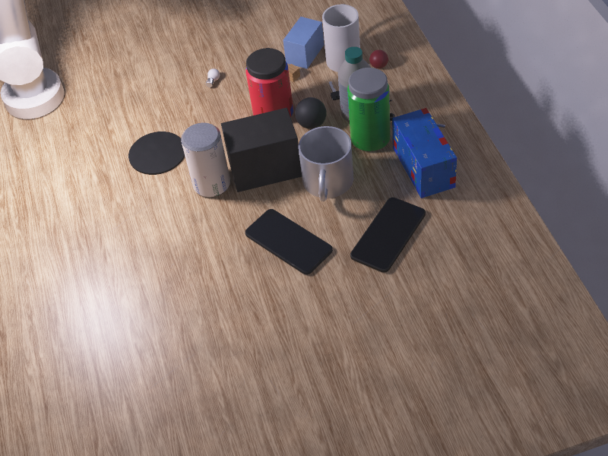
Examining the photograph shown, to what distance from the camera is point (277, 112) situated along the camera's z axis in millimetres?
1669

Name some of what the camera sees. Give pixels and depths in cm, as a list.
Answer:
- can [206, 159]: 161.4 cm
- ball [378, 58]: 183.3 cm

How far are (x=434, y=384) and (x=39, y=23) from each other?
1164 mm

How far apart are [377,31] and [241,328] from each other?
2.379 ft

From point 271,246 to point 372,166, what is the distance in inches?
9.57

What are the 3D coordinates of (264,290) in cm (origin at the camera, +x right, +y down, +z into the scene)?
(-6.3, 10.0, 155.5)

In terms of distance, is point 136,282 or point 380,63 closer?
point 136,282

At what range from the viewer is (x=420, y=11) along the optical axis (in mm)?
2463

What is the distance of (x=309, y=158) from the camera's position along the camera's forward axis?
5.562ft

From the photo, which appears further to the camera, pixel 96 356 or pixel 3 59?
pixel 3 59

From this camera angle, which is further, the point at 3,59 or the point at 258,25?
the point at 258,25

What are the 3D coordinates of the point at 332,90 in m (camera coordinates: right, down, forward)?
(0.053, -0.258, 1.830)

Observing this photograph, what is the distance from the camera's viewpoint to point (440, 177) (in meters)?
1.623

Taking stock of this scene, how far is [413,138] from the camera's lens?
163.3cm

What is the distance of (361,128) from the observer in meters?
1.679

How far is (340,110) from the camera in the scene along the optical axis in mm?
1798

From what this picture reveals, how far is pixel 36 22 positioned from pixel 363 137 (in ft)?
2.600

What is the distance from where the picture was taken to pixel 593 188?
1.793 metres
